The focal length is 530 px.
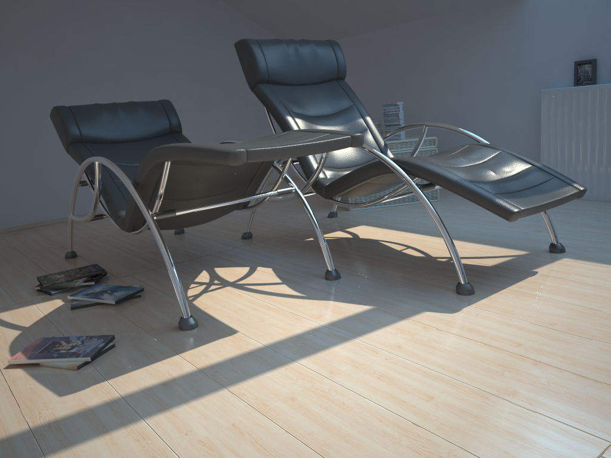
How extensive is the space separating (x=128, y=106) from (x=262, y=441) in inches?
102

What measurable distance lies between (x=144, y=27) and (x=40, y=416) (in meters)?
4.40

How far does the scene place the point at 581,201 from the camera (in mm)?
3754

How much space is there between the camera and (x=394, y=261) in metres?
2.73

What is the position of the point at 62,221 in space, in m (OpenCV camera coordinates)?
(-2.21, -0.07, 4.83)

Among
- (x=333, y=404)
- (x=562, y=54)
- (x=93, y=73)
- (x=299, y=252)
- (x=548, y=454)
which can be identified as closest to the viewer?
(x=548, y=454)

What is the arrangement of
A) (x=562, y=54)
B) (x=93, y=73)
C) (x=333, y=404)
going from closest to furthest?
(x=333, y=404), (x=562, y=54), (x=93, y=73)

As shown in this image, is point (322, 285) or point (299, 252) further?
point (299, 252)

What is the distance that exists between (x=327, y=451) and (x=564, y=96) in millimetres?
3415

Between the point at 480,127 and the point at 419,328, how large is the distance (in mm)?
3064

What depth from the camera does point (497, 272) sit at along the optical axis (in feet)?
7.93

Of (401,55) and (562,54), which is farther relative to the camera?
(401,55)

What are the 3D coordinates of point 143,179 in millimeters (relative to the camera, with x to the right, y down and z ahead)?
(-692, -210, 2260)

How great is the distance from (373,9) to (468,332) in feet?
12.5

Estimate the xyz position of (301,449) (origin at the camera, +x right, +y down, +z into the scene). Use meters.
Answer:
(-0.01, 0.53, 1.28)

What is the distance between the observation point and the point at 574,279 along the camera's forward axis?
225 centimetres

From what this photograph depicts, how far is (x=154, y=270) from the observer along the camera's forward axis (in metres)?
2.96

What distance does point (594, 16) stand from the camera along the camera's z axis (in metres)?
3.63

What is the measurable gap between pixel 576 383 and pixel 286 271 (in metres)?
1.53

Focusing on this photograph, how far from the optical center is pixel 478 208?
384 cm

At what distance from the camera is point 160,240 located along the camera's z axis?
214cm

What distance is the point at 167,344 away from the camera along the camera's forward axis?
1947 millimetres

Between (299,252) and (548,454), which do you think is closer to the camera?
(548,454)
